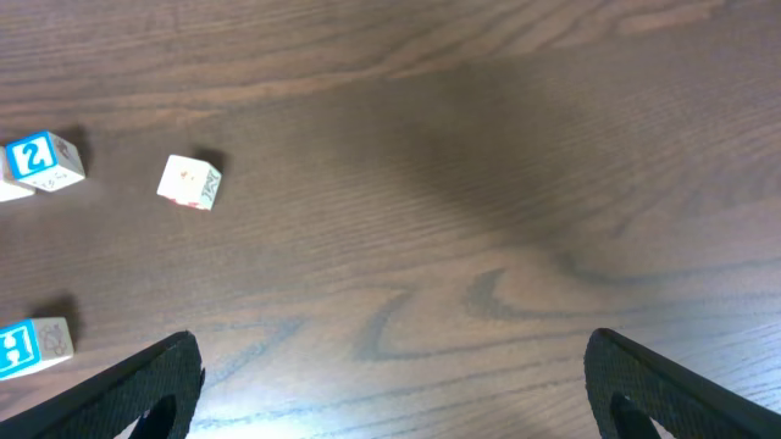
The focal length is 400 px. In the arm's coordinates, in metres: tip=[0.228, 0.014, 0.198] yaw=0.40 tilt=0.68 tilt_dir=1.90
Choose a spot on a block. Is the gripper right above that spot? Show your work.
Block: pixel (44, 162)
Spot straight below the gripper: (373, 332)
Gap right in the picture ≈ -0.235 m
Gap up in the picture ≈ 0.116 m
Picture right, in the arm's axes = (cos(yaw), sin(yaw)) = (cos(0.40), sin(0.40)) = (0.921, 0.389)
Picture up, in the arm's axes = (-sin(yaw), cos(yaw)) = (-0.389, 0.921)
Move = gap right × picture right + gap up × picture up = -0.235 × (0.921, 0.389) + 0.116 × (-0.389, 0.921) = (-0.262, 0.015) m
New position = tip + move = (0.228, 0.014) + (-0.262, 0.015) = (-0.034, 0.029) m
Length of the move = √((-0.262)² + 0.015²) = 0.262 m
Lined up (within 0.02 m)? 0.262 ≥ 0.02, so no
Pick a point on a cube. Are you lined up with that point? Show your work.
Cube: pixel (37, 345)
Spot straight below the gripper: (373, 332)
Gap right in the picture ≈ -0.217 m
Gap up in the picture ≈ -0.008 m
Picture right, in the arm's axes = (cos(yaw), sin(yaw)) = (cos(0.40), sin(0.40)) = (0.921, 0.389)
Picture up, in the arm's axes = (-sin(yaw), cos(yaw)) = (-0.389, 0.921)
Move = gap right × picture right + gap up × picture up = -0.217 × (0.921, 0.389) + (-0.008) × (-0.389, 0.921) = (-0.197, -0.092) m
New position = tip + move = (0.228, 0.014) + (-0.197, -0.092) = (0.031, -0.078) m
Length of the move = √((-0.197)² + (-0.092)²) = 0.217 m
Lined up (within 0.02 m)? 0.217 ≥ 0.02, so no
